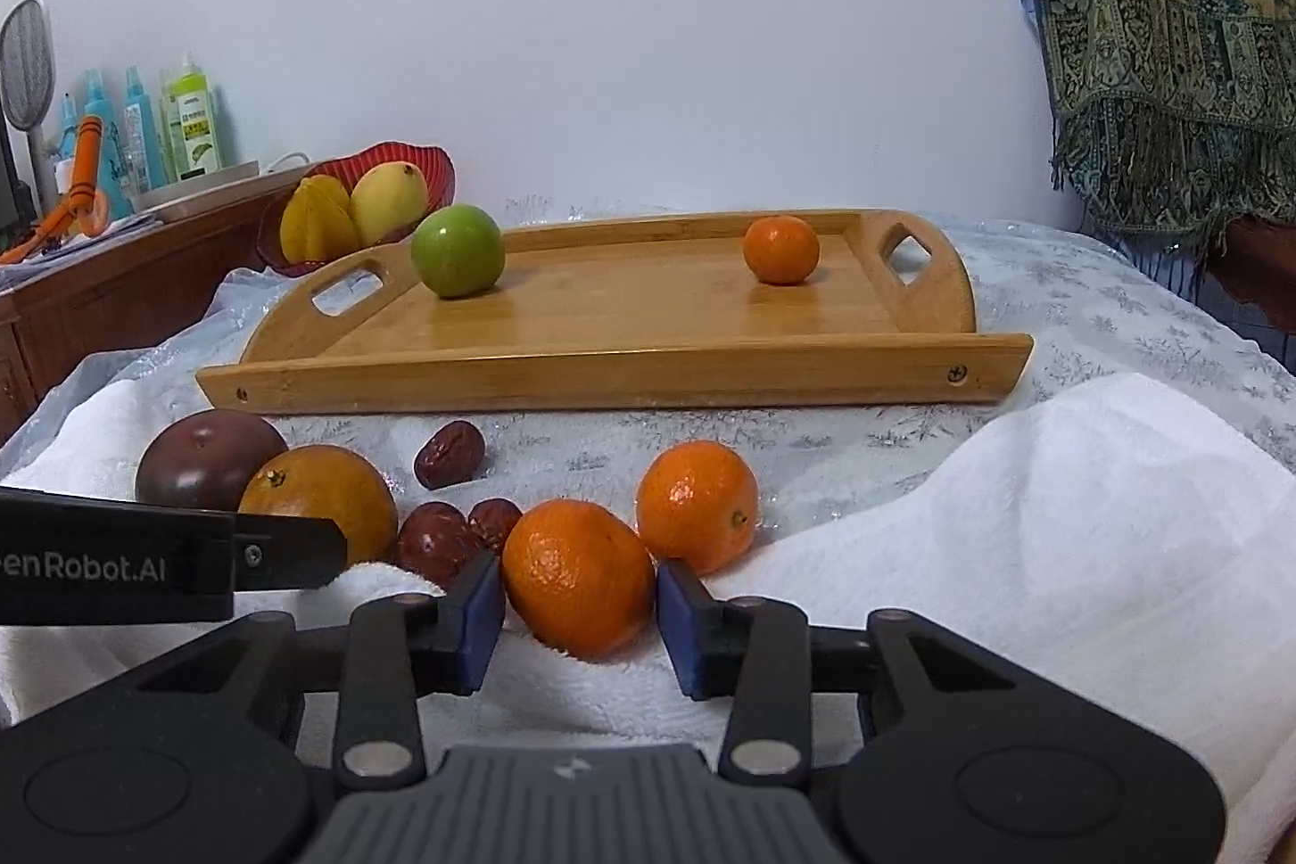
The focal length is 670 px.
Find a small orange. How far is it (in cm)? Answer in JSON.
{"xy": [580, 578], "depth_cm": 12.9}
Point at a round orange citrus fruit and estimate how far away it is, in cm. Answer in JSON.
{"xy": [778, 248], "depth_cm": 33.7}
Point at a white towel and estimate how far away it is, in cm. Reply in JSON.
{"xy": [1105, 538], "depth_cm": 14.7}
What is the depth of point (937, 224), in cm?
52.6
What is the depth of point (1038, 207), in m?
0.65
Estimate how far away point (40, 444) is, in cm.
36.9
